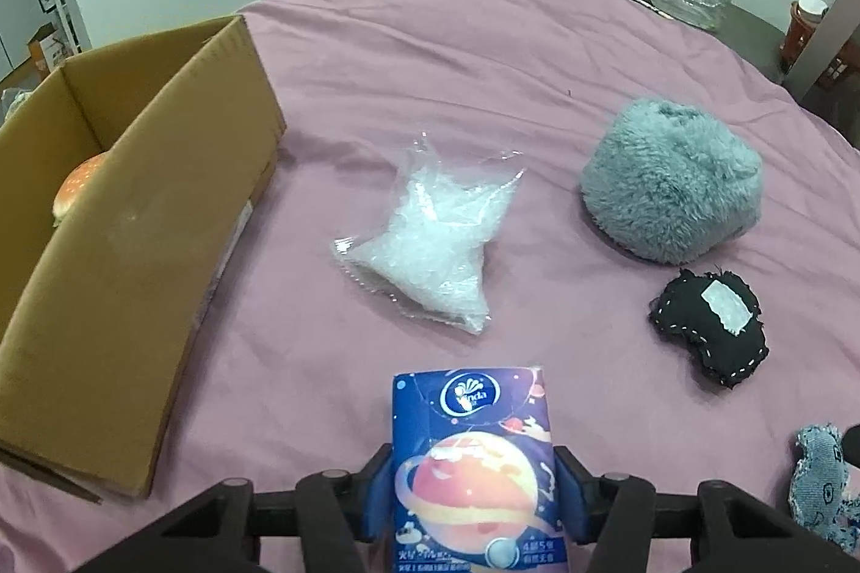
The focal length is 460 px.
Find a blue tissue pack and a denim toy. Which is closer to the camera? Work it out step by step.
Blue tissue pack: pixel (470, 421), depth ≈ 12.6 cm
Denim toy: pixel (826, 482), depth ≈ 15.6 cm
Compare the depths: 12.6 < 15.6
Answer: blue tissue pack
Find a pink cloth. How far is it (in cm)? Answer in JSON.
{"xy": [481, 63], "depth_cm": 28.4}
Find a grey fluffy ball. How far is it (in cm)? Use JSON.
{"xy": [671, 179], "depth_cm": 17.0}
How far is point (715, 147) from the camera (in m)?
0.165
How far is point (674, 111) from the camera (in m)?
0.193
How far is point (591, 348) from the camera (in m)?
0.188
